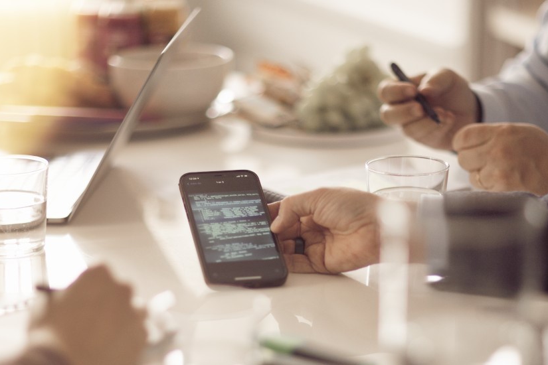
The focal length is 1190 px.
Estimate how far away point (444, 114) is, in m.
1.390
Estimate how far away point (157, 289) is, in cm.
107.8
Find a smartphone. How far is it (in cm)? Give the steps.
Position in the image: (232, 228)
Edges: (204, 172), (261, 286)
Size in the image = √((261 - 204)² + (286 - 172)²) = 127 px
Physical size ≈ 11.8 cm
Distance = focal length × physical size / size in the image = 1190 × 11.8 / 127 = 110.6 cm
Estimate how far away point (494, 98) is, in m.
1.450
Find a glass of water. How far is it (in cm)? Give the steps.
Position in the image: (8, 204)
Edges: (7, 255), (9, 155)
Size in the image = √((9 - 7)² + (255 - 155)²) = 100 px
Physical size ≈ 9.6 cm
Distance = focal length × physical size / size in the image = 1190 × 9.6 / 100 = 114.2 cm
